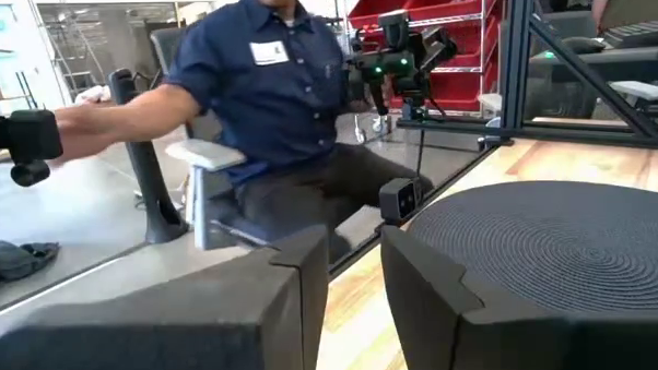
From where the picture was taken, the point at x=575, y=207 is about 44.2 cm away.
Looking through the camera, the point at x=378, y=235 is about 44.0 cm away.
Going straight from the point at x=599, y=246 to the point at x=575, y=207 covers 8.5 cm.
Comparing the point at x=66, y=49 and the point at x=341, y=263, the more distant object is the point at x=66, y=49.
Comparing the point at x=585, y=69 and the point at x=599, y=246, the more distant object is the point at x=585, y=69.
